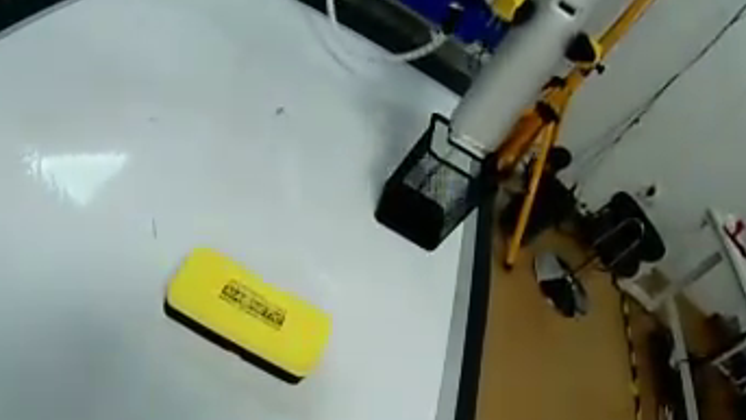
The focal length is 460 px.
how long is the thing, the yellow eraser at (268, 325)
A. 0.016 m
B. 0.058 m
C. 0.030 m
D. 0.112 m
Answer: D.
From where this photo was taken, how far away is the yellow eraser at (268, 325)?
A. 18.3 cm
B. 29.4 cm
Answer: B.
